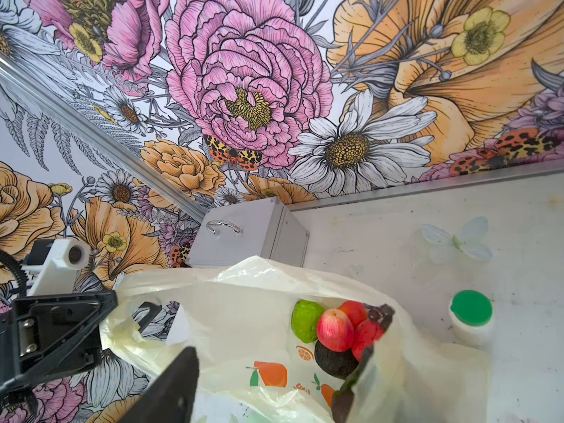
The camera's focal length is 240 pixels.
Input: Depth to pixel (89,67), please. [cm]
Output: 52.9 centimeters.
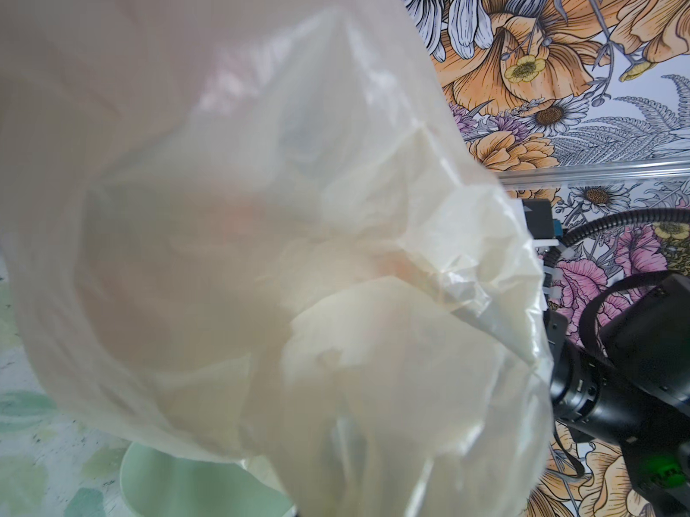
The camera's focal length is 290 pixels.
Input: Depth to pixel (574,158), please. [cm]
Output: 72.9 centimeters.
